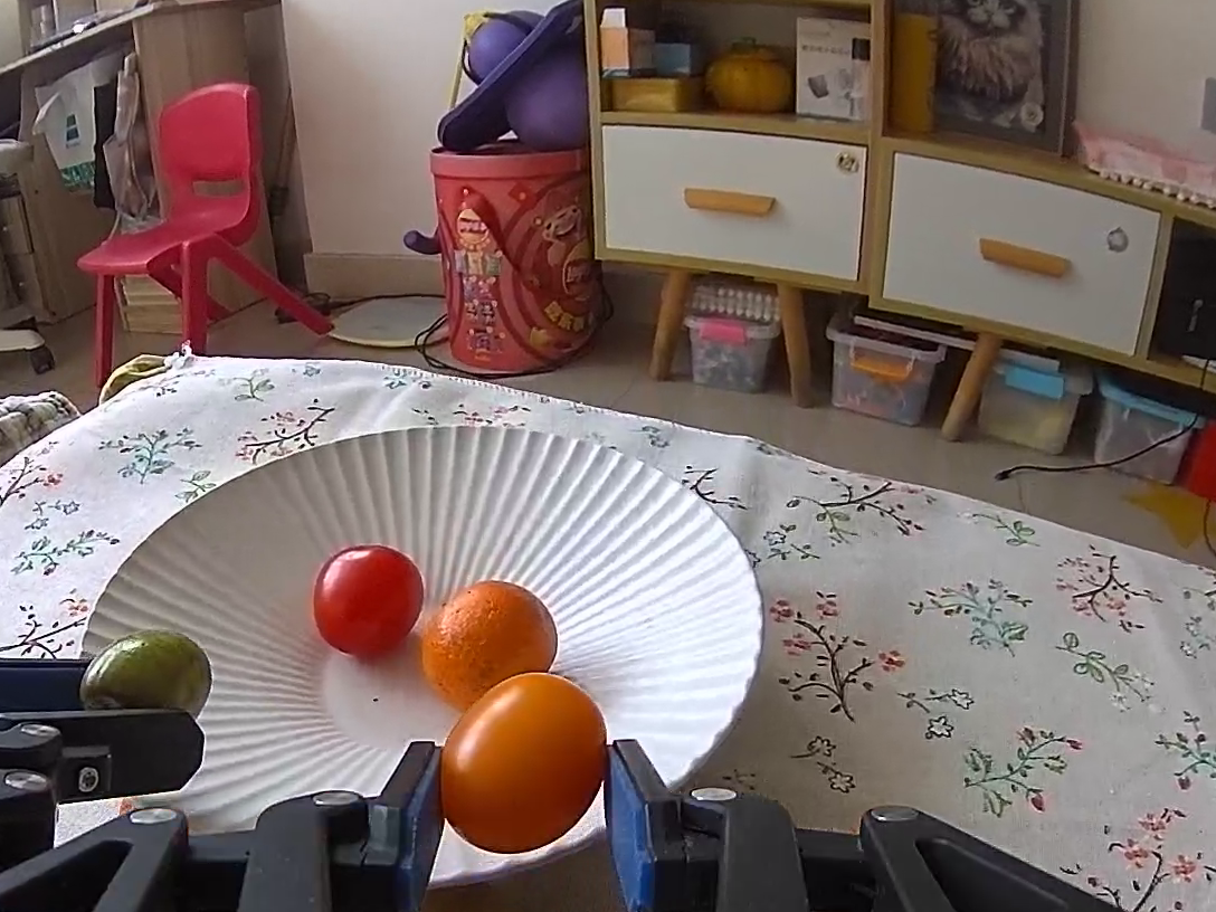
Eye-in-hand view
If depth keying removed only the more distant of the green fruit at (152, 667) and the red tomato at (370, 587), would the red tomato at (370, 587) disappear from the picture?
yes
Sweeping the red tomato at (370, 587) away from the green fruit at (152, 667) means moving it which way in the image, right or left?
right
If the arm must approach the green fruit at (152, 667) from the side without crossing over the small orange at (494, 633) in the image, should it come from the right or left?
left
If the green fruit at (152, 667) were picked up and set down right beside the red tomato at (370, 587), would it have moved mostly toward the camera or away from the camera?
away from the camera
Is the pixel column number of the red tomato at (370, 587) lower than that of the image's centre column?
yes
